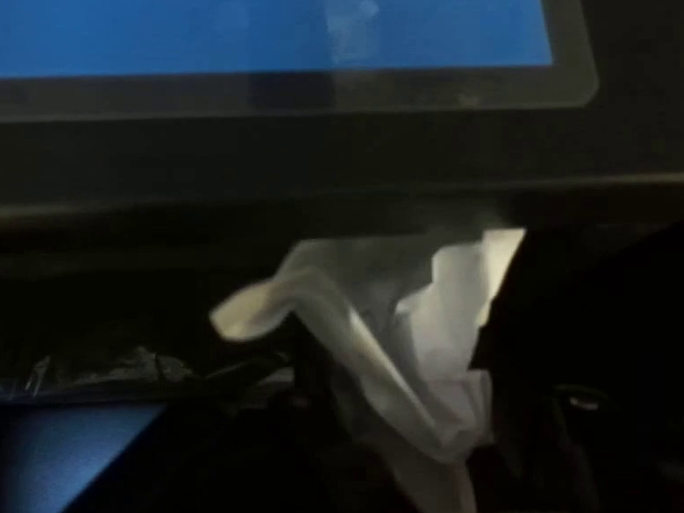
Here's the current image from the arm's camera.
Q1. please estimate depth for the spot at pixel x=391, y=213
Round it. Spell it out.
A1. Twelve centimetres.

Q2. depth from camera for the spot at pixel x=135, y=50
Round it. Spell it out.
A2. Eleven centimetres.

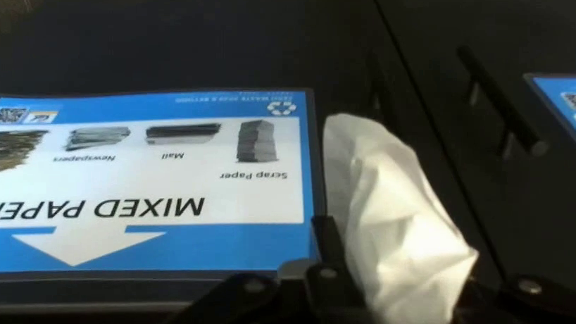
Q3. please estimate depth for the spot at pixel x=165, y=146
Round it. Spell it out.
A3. Forty centimetres.

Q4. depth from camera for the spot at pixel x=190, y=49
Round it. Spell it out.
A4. Fifty-seven centimetres.

